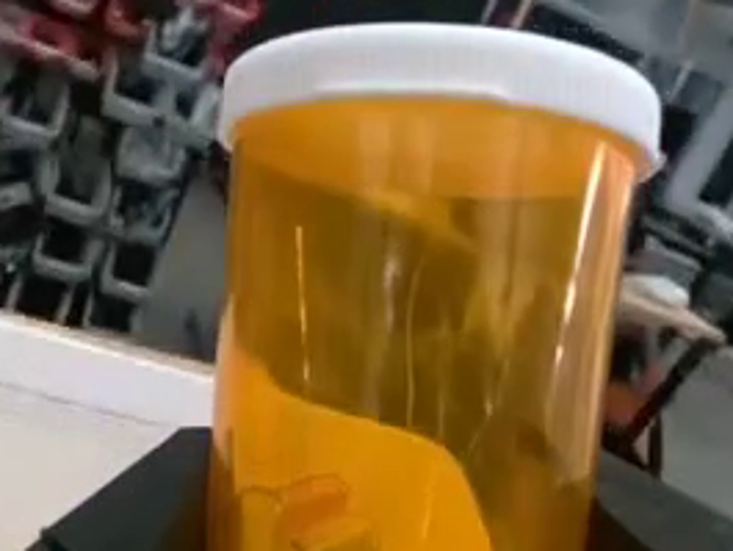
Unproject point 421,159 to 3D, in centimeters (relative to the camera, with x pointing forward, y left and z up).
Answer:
(8.4, -0.5, 1.1)

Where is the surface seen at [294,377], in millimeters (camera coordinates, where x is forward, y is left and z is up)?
(85, 7, -10)

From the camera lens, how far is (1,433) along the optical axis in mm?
358

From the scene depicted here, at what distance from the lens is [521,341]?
0.085 m

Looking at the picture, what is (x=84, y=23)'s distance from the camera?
1.960m

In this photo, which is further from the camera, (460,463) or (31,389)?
(31,389)

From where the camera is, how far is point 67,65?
1.975 metres

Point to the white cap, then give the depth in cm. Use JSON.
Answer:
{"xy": [441, 84], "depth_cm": 8.4}

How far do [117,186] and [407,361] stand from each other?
6.854 ft

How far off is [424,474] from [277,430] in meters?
0.014

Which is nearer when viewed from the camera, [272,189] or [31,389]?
[272,189]

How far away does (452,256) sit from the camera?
8.4cm

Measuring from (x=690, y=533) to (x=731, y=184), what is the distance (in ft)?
16.295

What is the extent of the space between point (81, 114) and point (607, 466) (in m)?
2.082

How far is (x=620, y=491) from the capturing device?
0.282 ft

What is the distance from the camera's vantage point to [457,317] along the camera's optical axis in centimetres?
8.4

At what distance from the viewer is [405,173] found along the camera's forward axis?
8.4 cm
